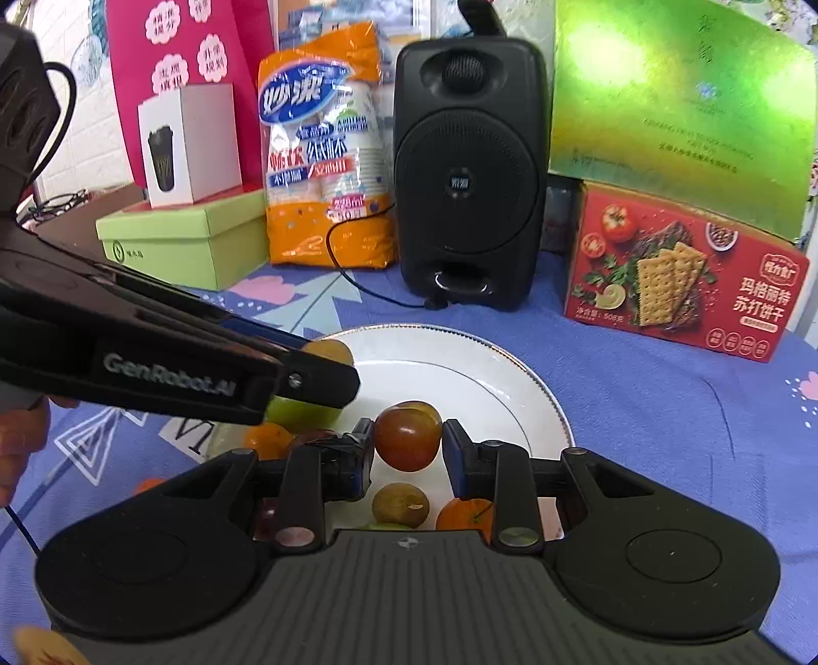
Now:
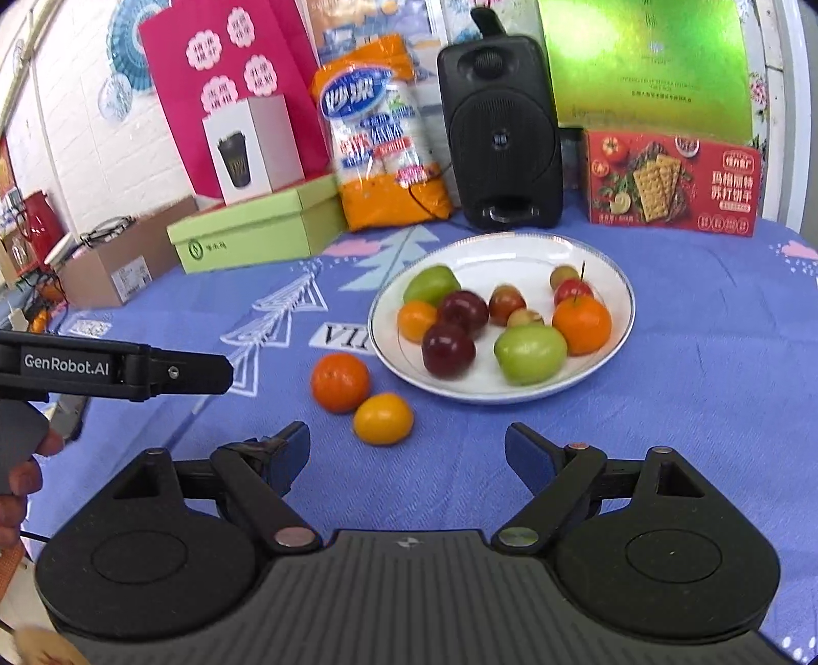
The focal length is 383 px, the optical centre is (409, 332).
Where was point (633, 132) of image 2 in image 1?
[651, 201]
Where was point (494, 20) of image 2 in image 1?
[490, 17]
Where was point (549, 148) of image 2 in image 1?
[526, 204]
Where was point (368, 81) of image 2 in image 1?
[317, 79]
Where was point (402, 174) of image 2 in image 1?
[336, 205]
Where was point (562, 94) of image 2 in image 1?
[563, 129]
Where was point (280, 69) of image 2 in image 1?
[230, 53]
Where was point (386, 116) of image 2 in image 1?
[330, 127]
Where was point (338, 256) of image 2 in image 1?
[244, 297]
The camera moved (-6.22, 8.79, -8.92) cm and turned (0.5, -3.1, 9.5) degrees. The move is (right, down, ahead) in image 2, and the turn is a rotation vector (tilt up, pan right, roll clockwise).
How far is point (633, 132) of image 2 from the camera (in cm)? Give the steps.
In image 1: (651, 201)
Lens distortion: too large to triangulate
Depth by eye: about 31.0 cm
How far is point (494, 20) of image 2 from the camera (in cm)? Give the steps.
In image 1: (490, 17)
Lens distortion: too large to triangulate
Depth by eye: about 31.9 cm
